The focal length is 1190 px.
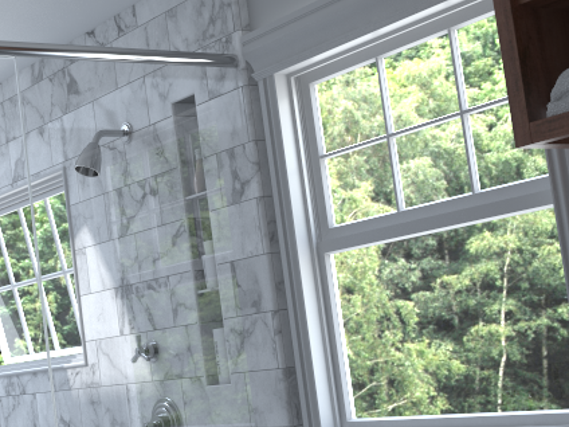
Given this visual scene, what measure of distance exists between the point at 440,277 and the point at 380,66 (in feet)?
40.0

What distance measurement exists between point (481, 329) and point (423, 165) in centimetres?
230

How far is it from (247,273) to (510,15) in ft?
14.5

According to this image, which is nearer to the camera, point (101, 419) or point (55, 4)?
point (55, 4)

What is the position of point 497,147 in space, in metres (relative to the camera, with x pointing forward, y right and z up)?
(15.41, 2.66, 0.83)

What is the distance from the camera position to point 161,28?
3723 millimetres

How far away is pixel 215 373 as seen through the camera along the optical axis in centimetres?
628

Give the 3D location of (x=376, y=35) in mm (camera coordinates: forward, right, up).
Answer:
(3086, 230, 452)

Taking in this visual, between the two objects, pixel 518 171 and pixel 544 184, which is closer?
pixel 544 184

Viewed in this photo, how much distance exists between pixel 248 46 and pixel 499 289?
39.0 feet

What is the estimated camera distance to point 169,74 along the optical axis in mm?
7423

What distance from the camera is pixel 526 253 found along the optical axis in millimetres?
14850

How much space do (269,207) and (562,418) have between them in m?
1.05

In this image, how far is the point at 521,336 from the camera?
48.0 feet

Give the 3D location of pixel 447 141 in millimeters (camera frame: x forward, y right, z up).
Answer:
(15711, 2082, 921)

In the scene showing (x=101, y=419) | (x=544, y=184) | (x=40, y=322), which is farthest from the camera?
(x=40, y=322)

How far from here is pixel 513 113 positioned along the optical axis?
90.9 inches

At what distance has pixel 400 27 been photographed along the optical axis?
3.04m

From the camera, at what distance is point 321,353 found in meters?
3.28

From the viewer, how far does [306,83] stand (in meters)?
3.38

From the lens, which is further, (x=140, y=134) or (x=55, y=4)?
(x=140, y=134)

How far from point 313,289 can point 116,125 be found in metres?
4.14

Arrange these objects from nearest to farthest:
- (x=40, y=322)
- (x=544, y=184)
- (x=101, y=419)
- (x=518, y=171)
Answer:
(x=544, y=184) → (x=101, y=419) → (x=40, y=322) → (x=518, y=171)
